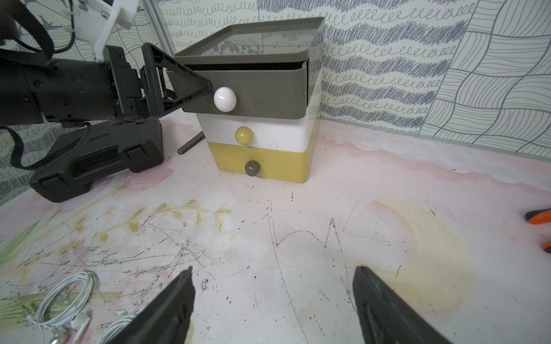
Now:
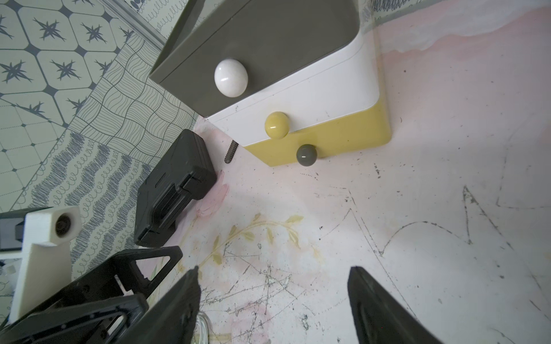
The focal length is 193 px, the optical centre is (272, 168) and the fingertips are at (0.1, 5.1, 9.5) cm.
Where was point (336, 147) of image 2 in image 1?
[272, 172]
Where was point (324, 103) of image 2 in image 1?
[277, 138]
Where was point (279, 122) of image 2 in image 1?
[247, 134]
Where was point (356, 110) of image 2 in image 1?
[293, 150]
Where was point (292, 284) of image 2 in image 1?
[204, 256]
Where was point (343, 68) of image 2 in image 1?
[292, 127]
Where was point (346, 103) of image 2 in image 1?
[289, 145]
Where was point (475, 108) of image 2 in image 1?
[349, 182]
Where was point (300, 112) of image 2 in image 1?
[261, 136]
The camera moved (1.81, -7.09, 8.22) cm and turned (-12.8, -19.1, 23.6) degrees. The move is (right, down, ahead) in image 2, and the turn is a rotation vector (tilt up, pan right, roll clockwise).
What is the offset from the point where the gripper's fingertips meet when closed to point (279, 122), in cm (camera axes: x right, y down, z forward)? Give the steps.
In image 1: (247, 134)
Lens distortion: small
Corrected for the turn = (247, 134) rotated by (12.8, 19.1, -23.6) degrees = (289, 88)
Parallax in y = 88 - 122 = -34 px
Pixels from centre = 88 - 168 = -80 px
Depth = (focal length * move down - pixels from centre * move ahead) / parallax = (193 * (-7.09) - (-80) * 8.22) / (-34) = (-1368.37 - (-657.6)) / (-34) = -710.77 / (-34) = 20.9 cm
Right of the camera ≈ 0.7 cm
Down from the camera ≈ -4.6 cm
From the fingertips = (right, down, depth) - fingertips = (0.7, -4.6, 20.9) - (0.1, 5.1, 9.5) = (0.6, -9.7, 11.4) cm
Would the fingertips close on that exact spot? no
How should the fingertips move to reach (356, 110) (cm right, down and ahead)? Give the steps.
In image 1: (293, 150)
Lens distortion: small, but non-square pixels can throw off triangulation
Estimated depth ≈ 19.7 cm
Right of the camera ≈ 8.6 cm
Down from the camera ≈ -5.5 cm
From the fingertips = (right, down, depth) - fingertips = (8.6, -5.5, 19.7) - (0.1, 5.1, 9.5) = (8.5, -10.6, 10.2) cm
Would the fingertips close on that exact spot? no
